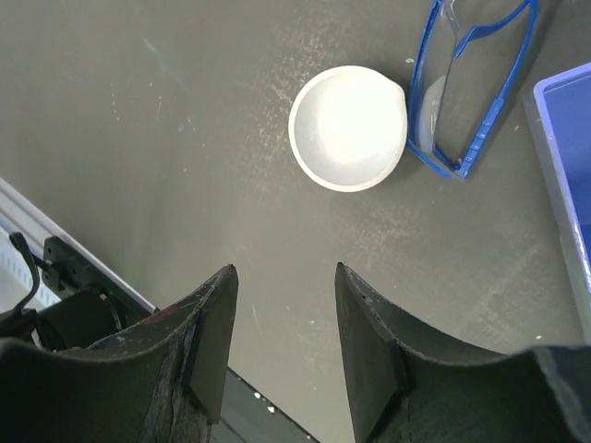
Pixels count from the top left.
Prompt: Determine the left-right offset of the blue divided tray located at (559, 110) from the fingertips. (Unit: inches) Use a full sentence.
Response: The off-center distance of the blue divided tray located at (559, 110) from the gripper centerline is 5 inches right.

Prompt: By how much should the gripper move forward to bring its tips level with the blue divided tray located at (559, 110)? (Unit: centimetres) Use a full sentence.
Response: Counting only the direction the gripper points, the blue divided tray located at (559, 110) is ahead of the jaw tips by 7 centimetres.

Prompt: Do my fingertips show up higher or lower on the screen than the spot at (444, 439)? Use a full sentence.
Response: The fingertips are higher in the image.

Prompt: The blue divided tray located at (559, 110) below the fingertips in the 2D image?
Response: No.

